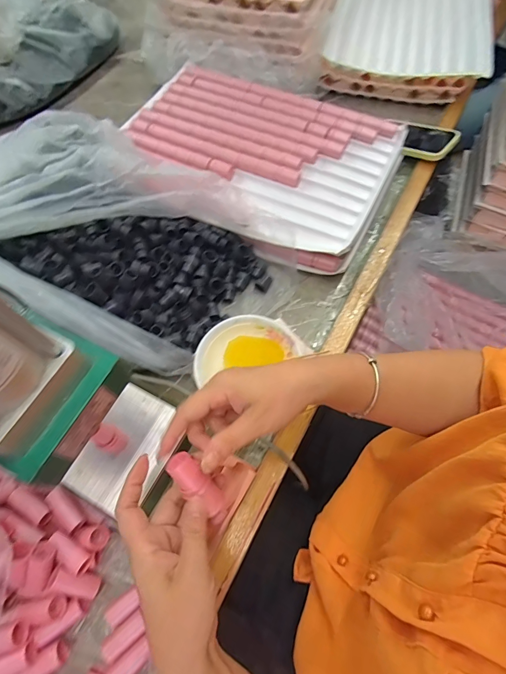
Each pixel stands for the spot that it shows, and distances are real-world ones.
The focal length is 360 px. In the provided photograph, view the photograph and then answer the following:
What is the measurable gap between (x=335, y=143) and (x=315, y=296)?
0.259 meters

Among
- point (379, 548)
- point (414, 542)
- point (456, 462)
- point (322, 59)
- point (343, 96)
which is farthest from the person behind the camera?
point (343, 96)

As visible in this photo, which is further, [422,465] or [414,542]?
[422,465]

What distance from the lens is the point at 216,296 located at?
1.683 feet

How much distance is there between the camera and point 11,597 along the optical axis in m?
0.362

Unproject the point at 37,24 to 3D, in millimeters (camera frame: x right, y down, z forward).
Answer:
(-471, -682, 781)

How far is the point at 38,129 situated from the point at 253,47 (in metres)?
0.449

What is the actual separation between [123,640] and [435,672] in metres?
0.288

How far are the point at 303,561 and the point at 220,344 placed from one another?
273 mm

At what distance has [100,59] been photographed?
2.715ft

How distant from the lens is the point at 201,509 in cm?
28.7

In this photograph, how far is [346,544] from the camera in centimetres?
38.3

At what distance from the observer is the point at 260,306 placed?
0.525 metres

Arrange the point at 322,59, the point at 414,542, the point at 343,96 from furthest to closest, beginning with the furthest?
the point at 343,96 > the point at 322,59 > the point at 414,542

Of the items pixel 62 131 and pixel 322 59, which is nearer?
pixel 62 131

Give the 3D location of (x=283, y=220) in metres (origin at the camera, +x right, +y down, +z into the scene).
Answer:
(0.043, -0.168, 0.514)

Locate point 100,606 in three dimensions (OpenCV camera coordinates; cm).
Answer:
(-15.3, 27.2, 36.2)

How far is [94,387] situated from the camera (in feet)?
0.789

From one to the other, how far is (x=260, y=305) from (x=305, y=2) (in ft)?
1.737

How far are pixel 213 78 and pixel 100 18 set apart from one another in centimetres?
42.5

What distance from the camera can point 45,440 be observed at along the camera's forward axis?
0.740 feet

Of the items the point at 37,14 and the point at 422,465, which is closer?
the point at 422,465

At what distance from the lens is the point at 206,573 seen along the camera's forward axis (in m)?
0.268
